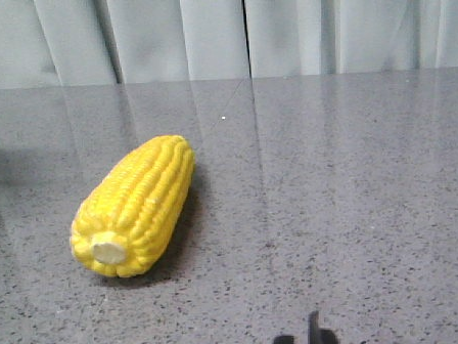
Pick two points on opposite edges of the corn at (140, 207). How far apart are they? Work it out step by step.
Actual size ≈ 5.4 cm
Opposite edges: (106, 177), (171, 235)
Size in pixels = sqrt((171 - 106)^2 + (235 - 177)^2) = 87 px
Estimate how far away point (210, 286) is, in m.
0.277
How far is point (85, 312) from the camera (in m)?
0.262
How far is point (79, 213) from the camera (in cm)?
27.2
